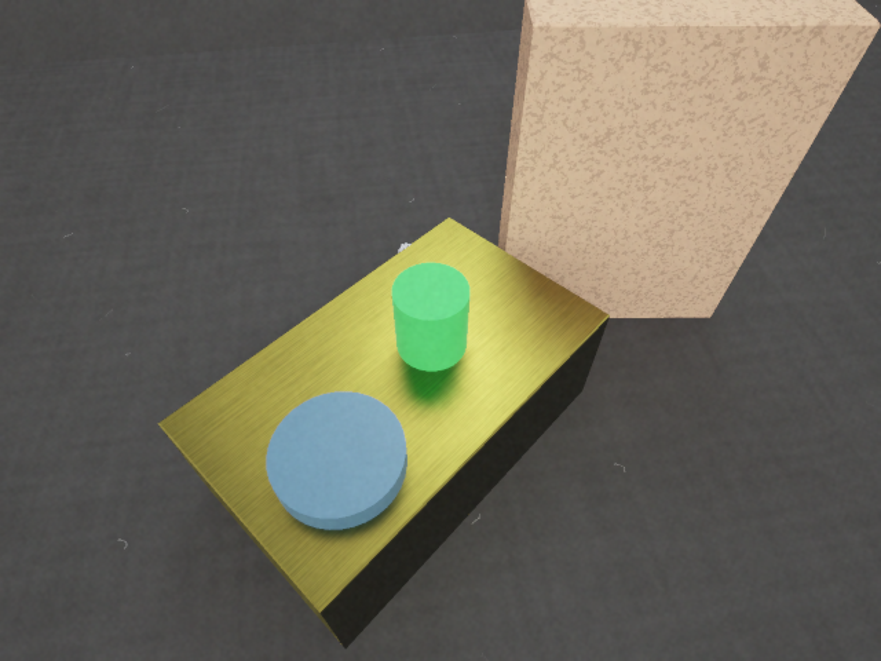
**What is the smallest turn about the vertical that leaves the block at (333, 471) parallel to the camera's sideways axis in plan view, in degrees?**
About 47 degrees

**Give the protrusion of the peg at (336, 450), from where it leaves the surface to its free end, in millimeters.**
About 8 millimetres

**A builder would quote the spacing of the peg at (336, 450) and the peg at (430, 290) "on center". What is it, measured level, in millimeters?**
About 47 millimetres

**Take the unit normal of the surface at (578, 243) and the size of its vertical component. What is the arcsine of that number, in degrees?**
About 0 degrees

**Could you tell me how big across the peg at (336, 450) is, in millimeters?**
About 36 millimetres

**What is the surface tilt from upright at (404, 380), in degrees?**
About 90 degrees

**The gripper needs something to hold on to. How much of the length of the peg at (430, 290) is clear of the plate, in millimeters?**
About 24 millimetres

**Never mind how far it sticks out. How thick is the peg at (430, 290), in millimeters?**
About 22 millimetres

